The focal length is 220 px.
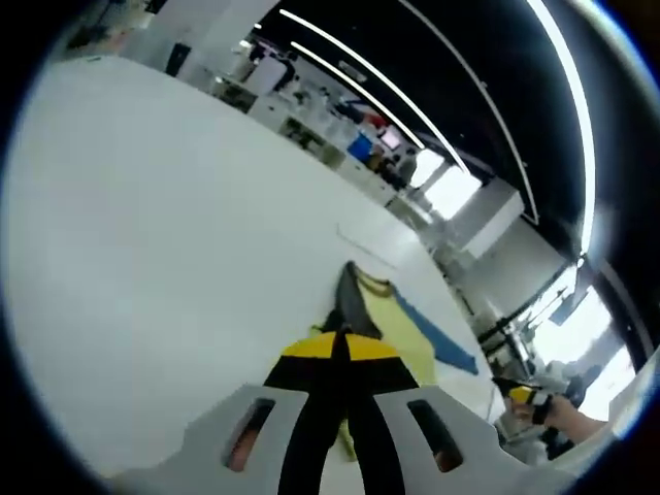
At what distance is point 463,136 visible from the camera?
12.386 feet

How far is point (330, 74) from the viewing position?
4.783 metres

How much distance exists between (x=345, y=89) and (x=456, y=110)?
3444 millimetres

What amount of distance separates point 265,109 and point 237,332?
7.453 feet

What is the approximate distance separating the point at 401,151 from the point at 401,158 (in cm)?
52.4

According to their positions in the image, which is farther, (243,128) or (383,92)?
(383,92)

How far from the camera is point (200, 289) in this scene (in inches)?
8.33

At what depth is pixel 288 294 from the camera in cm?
30.8

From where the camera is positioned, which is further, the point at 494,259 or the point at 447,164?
the point at 447,164

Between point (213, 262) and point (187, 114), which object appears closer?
point (213, 262)

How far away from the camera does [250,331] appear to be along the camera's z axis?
0.221m

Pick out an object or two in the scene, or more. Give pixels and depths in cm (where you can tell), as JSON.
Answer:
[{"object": "long-sleeved shirt", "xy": [396, 321], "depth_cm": 44.5}, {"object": "white table", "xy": [134, 227]}]

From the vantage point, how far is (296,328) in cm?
27.0

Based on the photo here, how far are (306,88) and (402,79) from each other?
111.06 inches

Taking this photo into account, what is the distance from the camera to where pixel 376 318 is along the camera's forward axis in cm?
40.5

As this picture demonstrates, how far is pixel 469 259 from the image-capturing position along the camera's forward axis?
3491 mm

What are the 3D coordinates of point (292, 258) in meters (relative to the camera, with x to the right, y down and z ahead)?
(-0.082, 0.029, 0.375)

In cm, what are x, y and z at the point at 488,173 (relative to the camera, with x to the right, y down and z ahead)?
(349.8, -159.0, 409.7)
